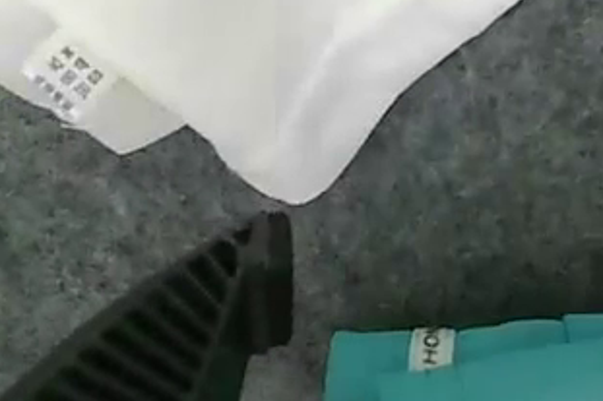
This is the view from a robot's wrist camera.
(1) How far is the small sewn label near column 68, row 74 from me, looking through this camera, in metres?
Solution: It's roughly 0.182 metres from the lens.
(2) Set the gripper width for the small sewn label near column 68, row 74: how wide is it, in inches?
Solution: Just about 0.6 inches.
